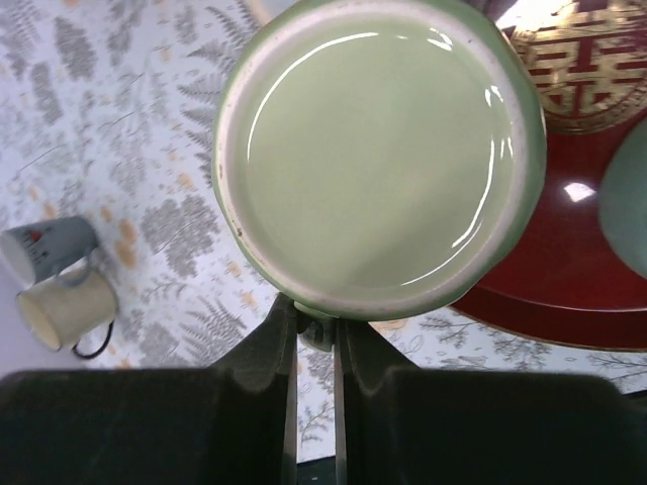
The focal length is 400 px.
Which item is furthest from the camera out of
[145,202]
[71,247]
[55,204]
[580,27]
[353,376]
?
[55,204]

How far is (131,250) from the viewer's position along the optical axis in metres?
0.481

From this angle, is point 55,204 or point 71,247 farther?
point 55,204

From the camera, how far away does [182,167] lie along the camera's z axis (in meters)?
0.373

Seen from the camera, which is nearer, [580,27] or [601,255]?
[580,27]

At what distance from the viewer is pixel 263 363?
8.0 cm

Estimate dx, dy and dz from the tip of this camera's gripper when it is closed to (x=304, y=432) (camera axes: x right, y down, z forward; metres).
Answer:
(-0.020, 0.193, 0.300)

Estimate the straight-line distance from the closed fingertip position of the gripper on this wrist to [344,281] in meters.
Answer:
0.056

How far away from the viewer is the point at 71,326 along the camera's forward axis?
0.498 meters

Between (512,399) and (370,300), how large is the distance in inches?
2.41

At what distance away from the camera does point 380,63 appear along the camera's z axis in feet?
0.269

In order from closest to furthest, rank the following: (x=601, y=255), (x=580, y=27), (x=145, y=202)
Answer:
1. (x=580, y=27)
2. (x=601, y=255)
3. (x=145, y=202)

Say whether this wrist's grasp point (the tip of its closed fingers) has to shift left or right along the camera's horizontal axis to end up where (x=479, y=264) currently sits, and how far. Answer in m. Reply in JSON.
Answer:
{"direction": "right", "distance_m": 0.035}

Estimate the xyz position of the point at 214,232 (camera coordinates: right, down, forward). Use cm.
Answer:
(-10.6, -1.4, 38.8)

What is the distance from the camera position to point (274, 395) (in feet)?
0.209

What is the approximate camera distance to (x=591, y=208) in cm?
21.3

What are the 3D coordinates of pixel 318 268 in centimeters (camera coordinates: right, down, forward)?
(-0.1, 0.5, 9.5)

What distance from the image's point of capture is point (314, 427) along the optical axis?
1.429ft

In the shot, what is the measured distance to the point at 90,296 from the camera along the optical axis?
523 millimetres

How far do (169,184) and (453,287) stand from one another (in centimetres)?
36.2

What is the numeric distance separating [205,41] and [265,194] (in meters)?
0.264

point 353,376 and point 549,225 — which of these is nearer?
point 353,376

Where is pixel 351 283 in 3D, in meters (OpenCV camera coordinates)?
(0.006, 0.009, 0.094)

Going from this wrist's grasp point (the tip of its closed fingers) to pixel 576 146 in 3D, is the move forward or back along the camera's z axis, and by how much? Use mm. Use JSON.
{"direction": "forward", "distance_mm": 56}

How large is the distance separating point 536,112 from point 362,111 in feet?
0.119

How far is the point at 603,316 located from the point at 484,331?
0.244 feet

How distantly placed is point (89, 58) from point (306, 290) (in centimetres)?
40.6
